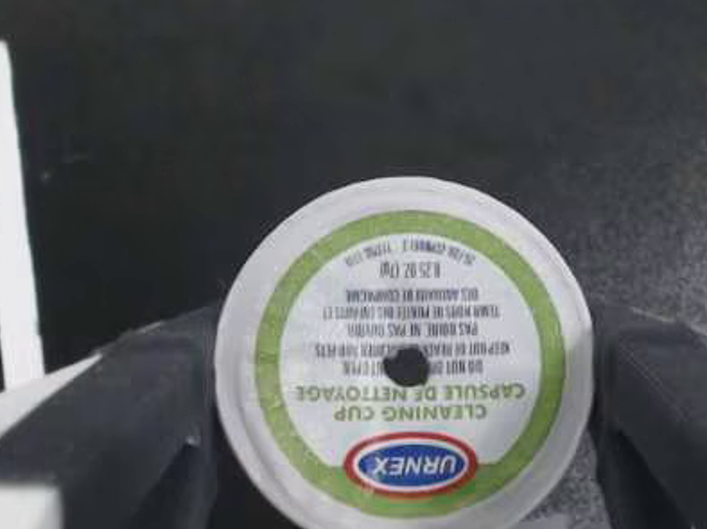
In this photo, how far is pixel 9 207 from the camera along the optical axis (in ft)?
0.92

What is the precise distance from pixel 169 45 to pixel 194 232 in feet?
0.17

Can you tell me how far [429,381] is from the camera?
11.5 centimetres

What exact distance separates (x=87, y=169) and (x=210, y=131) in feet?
0.10

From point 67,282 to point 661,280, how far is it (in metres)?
0.14

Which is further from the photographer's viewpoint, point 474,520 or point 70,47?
point 70,47

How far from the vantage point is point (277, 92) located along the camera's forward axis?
285 mm

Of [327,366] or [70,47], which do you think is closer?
[327,366]

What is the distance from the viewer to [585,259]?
10.62 inches

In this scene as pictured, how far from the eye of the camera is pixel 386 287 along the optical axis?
0.381 feet

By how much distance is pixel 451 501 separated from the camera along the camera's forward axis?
4.47 inches

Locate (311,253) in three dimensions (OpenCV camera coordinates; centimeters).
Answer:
(-0.4, -0.1, 11.8)

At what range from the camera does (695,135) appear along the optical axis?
10.92 inches

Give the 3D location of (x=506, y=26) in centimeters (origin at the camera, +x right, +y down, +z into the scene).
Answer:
(3.9, -6.0, 28.8)

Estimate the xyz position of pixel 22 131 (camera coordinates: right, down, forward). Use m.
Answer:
(-0.081, -0.032, 0.285)

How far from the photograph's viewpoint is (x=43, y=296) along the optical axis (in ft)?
0.89

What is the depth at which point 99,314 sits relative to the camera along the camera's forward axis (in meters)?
0.27

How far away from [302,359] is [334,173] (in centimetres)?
16.6

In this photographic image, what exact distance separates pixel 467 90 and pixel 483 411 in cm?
18.0

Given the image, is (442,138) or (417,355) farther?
(442,138)

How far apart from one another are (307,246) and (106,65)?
0.19 metres
